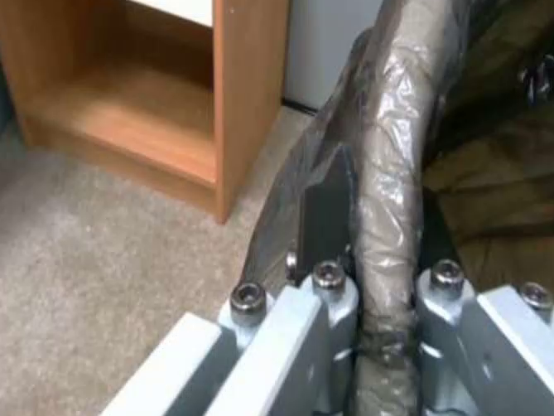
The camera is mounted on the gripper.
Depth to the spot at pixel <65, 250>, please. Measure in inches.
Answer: Approximately 25.2 inches
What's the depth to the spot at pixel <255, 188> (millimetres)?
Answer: Approximately 742 millimetres
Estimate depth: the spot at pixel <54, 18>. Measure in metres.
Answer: Approximately 0.715 metres
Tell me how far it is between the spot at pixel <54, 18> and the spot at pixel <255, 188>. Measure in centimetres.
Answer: Approximately 40.0 centimetres
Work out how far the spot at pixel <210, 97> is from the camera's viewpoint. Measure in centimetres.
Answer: Approximately 77.6 centimetres
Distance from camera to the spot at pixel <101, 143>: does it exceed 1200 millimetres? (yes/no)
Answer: No
